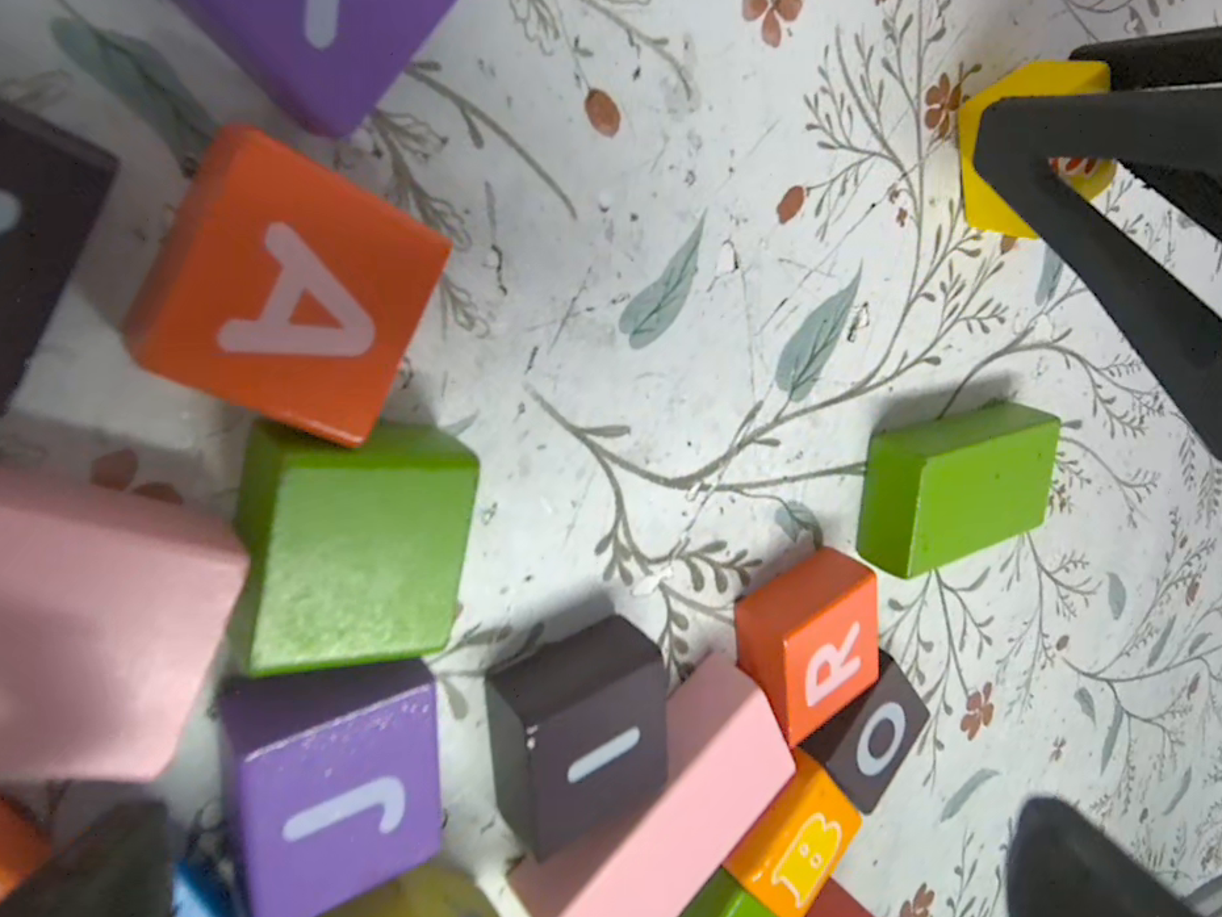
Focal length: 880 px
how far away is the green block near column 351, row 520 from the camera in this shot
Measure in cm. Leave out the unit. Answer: 11.9
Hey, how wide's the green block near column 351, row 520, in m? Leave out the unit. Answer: 0.030
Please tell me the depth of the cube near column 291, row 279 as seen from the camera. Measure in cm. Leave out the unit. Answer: 10.7
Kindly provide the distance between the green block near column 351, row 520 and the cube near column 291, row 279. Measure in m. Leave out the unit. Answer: 0.032
